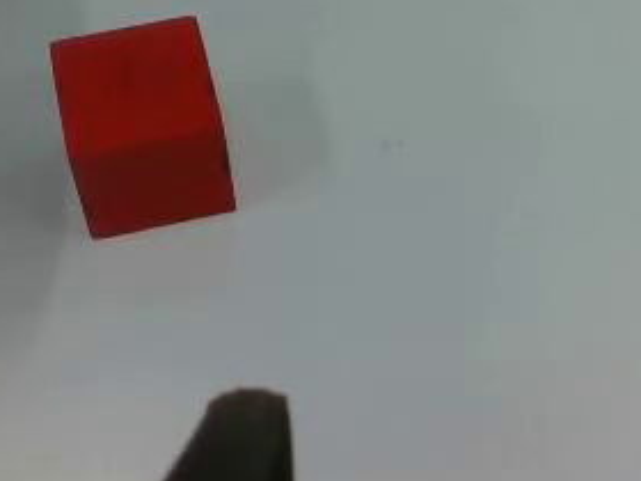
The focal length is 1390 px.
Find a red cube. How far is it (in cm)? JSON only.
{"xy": [138, 99], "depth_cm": 44.0}
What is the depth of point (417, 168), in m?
0.481
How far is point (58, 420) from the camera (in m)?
0.421
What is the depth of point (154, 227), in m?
0.465
